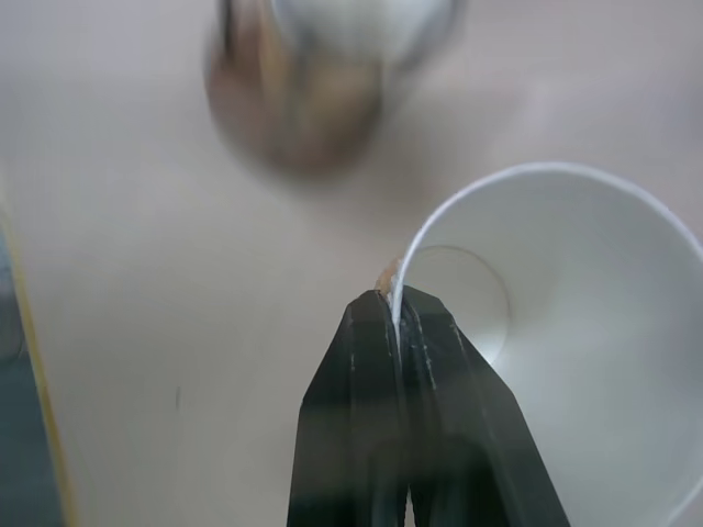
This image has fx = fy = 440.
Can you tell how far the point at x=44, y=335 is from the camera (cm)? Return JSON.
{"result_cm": 21.0}
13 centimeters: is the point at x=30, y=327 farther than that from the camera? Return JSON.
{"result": true}
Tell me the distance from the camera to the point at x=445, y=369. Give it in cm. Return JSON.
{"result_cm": 6.4}
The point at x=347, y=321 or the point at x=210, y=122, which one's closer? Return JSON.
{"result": "point at x=347, y=321"}
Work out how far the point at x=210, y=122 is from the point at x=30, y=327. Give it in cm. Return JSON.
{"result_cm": 13.8}
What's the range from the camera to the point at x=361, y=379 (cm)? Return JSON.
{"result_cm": 6.5}
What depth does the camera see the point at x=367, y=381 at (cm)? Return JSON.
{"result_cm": 6.4}
